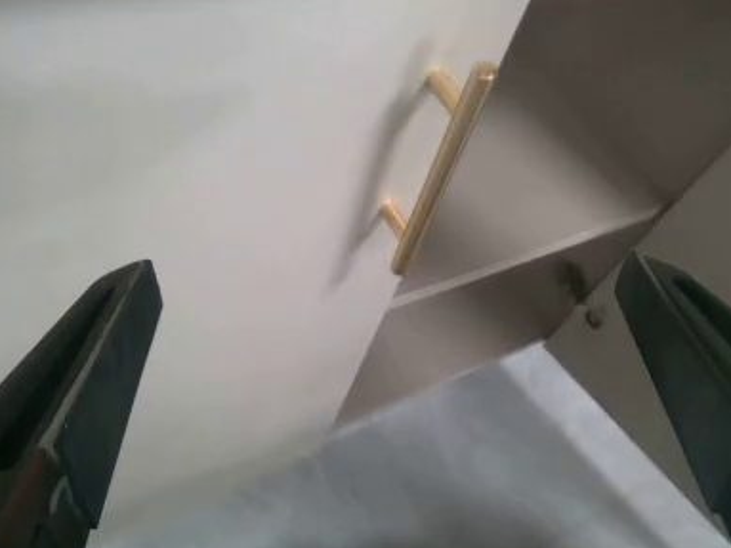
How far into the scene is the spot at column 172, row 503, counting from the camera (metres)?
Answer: 0.609 m
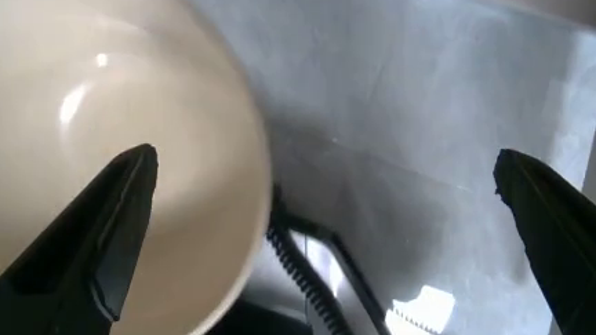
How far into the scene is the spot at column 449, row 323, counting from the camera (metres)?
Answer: 0.713 m
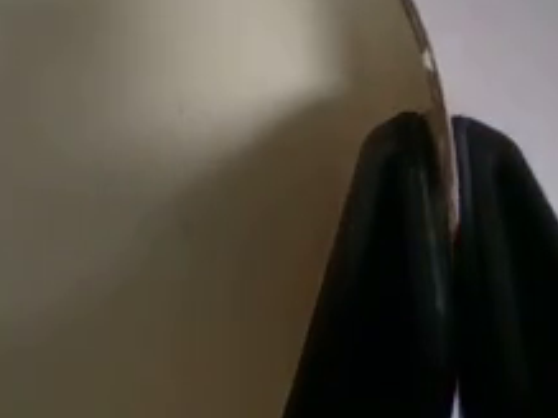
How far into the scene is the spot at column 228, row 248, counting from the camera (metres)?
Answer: 0.147 m
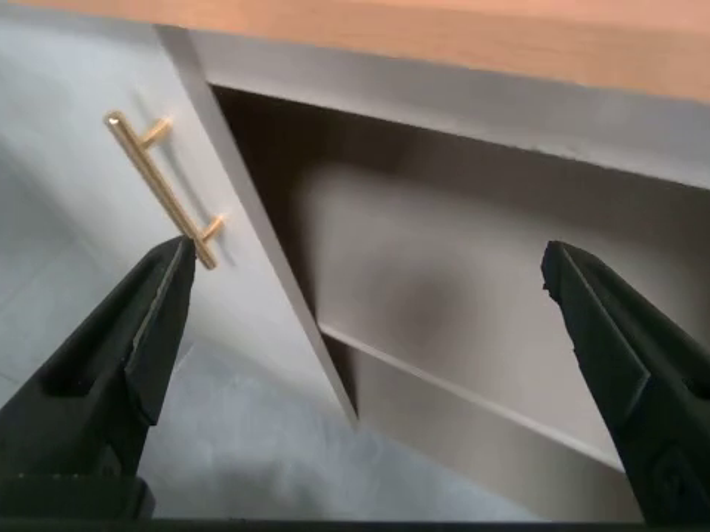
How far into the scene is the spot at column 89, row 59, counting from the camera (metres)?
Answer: 0.294 m
